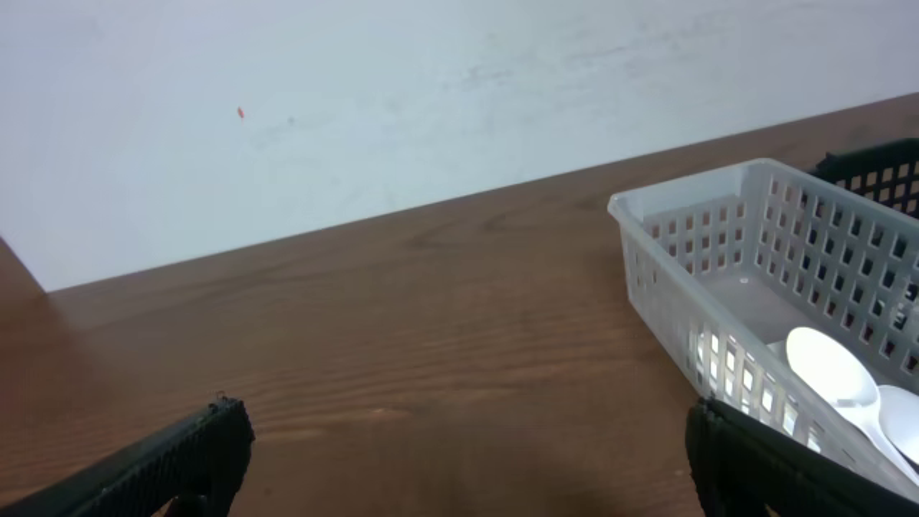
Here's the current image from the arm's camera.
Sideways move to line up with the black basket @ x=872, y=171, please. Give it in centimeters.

right 29.5

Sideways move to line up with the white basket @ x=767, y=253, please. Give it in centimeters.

right 23.0

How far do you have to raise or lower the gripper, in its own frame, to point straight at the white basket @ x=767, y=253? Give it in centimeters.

down 7.8

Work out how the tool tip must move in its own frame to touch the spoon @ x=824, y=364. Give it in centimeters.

right 21.3, down 10.3 and forward 14.7

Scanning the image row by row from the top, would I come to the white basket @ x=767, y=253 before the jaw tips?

Yes

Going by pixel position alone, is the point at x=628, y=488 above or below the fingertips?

Below

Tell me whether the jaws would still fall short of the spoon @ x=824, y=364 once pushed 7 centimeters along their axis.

Yes

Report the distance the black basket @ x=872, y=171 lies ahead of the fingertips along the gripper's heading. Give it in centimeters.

25.7

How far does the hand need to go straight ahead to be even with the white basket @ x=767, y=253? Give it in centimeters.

24.7

